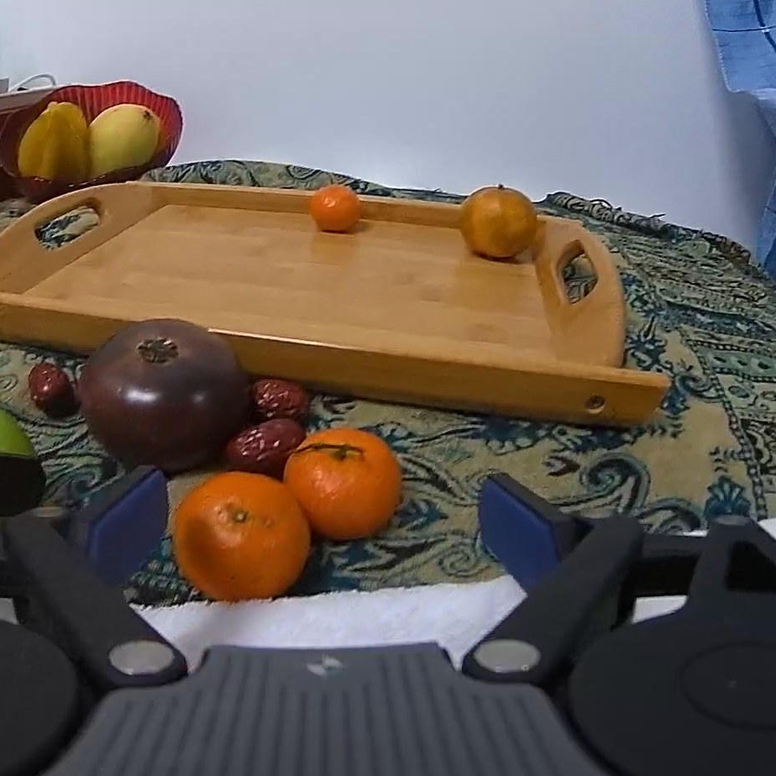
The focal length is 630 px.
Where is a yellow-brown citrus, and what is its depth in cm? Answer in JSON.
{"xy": [499, 221], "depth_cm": 39.1}
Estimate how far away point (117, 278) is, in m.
0.366
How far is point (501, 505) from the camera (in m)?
0.120
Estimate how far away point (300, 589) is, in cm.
18.5
